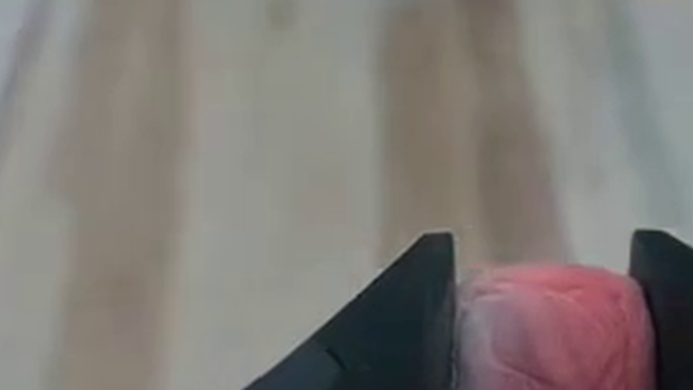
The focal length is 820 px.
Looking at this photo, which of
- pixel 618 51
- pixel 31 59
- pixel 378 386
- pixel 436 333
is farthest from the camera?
pixel 31 59

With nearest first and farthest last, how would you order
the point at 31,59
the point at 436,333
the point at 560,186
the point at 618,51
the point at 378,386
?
the point at 378,386, the point at 436,333, the point at 560,186, the point at 618,51, the point at 31,59

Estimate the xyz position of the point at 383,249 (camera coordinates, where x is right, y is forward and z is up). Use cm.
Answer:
(1.7, 35.2, -2.2)

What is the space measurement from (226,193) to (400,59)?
107 millimetres

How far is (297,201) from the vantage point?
0.372m

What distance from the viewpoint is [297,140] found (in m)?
0.391

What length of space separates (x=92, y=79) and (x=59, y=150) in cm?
4.4

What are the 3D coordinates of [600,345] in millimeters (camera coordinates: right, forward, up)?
(28, 88, -16)

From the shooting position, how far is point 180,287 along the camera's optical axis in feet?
1.179

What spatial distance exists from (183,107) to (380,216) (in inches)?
4.65

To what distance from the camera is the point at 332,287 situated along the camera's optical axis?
347 millimetres

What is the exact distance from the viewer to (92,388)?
0.342 m

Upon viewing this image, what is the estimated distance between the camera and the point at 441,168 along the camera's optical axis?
1.210 ft

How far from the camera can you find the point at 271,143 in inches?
15.43

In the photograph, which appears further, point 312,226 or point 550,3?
point 550,3

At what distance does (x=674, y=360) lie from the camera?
8.9 centimetres

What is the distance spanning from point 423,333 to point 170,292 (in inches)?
11.44

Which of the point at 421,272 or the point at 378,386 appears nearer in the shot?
the point at 378,386

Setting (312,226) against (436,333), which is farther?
(312,226)

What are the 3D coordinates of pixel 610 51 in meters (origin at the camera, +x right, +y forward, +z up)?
(0.130, 0.389, 0.070)

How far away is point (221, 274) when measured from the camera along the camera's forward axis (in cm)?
35.9
